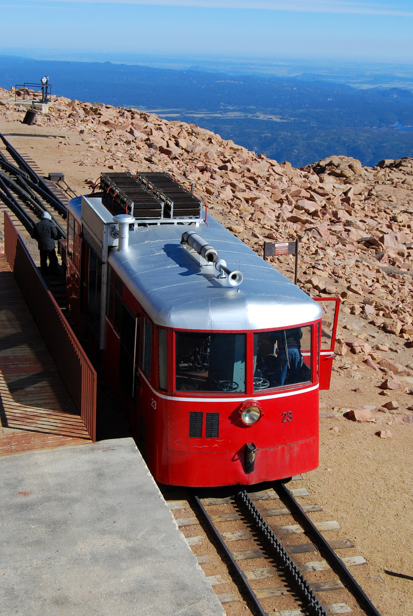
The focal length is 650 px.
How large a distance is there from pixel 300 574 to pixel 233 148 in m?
32.6

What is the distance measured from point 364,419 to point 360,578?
15.0 feet

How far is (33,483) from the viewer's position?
7.17m

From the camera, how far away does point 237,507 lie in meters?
8.72

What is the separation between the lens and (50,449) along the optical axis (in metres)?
7.91

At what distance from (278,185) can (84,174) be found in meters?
9.23

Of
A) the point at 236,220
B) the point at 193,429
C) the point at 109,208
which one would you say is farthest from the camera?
the point at 236,220

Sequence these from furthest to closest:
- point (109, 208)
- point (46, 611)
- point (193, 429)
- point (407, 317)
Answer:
point (407, 317) → point (109, 208) → point (193, 429) → point (46, 611)

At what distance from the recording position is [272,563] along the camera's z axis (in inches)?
301

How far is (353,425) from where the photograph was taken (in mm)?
11688

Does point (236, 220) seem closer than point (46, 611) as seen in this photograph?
No

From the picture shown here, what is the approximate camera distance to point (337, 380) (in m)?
13.7

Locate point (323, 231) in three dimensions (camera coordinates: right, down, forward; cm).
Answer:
(447, -291, 2467)

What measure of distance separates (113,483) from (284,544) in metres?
2.33

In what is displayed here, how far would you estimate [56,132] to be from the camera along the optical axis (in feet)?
117

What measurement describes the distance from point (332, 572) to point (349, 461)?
3.00 m

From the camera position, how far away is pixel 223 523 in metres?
8.32

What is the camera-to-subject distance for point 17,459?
7652 mm

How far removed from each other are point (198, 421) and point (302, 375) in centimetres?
148

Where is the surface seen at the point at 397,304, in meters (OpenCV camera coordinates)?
(5.59, -0.10, 18.94)

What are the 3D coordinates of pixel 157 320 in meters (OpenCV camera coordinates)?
(-0.59, 0.15, 7.79)

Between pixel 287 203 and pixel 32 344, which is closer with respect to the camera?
pixel 32 344

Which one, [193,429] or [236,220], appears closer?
[193,429]
